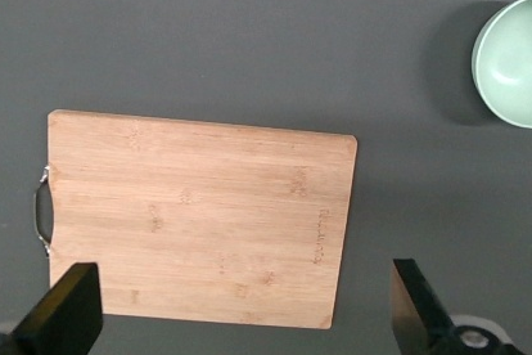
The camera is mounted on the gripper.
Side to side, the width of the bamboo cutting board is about 32.5 centimetres.
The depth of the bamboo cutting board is 55.8 centimetres.
